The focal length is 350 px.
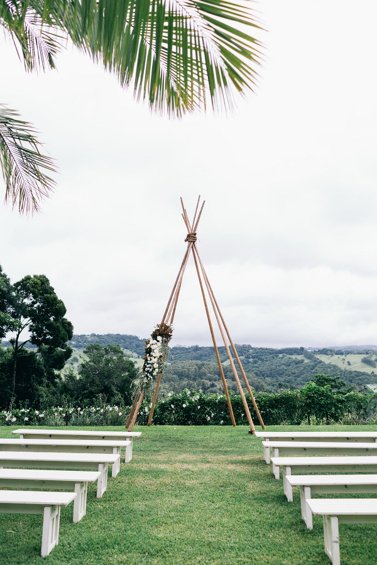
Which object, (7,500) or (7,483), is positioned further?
(7,483)

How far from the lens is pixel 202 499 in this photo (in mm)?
3713

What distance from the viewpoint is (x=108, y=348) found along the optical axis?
66.8 feet

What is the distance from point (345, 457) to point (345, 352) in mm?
23585

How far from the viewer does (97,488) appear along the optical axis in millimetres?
3848

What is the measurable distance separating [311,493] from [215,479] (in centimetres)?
132

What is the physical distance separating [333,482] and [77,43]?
3.98m

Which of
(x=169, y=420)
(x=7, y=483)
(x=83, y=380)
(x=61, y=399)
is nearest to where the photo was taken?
(x=7, y=483)

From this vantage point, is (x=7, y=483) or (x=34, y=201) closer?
(x=7, y=483)

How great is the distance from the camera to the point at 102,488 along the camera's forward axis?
3871 mm

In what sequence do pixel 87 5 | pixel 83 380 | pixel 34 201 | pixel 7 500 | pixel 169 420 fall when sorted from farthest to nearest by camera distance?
pixel 83 380
pixel 169 420
pixel 34 201
pixel 7 500
pixel 87 5

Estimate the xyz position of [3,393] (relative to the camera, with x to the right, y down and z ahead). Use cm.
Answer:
(-922, 552, 1723)

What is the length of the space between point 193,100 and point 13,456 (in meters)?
4.03

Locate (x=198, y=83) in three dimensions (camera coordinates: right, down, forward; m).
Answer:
(0.08, -1.54, 2.68)

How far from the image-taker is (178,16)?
2.29m

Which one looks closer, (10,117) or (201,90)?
(201,90)

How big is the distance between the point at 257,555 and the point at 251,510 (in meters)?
0.83

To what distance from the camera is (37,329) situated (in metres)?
18.4

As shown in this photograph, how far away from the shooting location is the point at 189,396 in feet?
30.2

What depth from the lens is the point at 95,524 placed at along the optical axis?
3.13m

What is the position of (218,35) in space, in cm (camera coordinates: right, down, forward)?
(19, -161, 225)

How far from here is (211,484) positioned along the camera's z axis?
4.21 m

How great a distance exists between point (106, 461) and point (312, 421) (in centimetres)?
710
